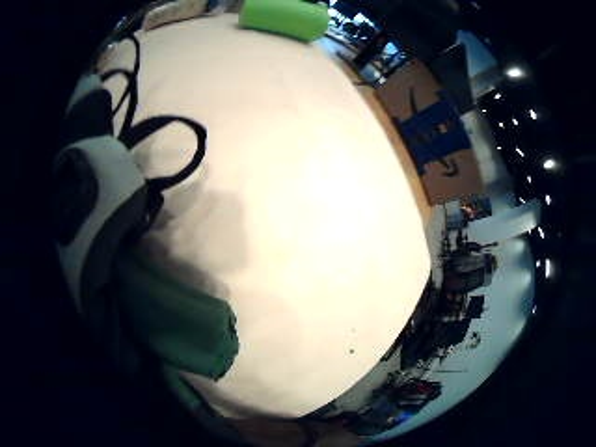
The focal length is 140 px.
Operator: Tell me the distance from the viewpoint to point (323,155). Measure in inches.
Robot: It's roughly 3.8 inches from the lens.
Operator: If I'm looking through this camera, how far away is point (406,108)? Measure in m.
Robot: About 0.259 metres.
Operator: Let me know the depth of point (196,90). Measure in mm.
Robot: 61 millimetres.
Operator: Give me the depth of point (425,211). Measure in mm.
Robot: 291 millimetres.
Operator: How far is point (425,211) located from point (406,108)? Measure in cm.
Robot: I get 26.2 centimetres.
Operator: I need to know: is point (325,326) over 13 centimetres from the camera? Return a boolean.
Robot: false
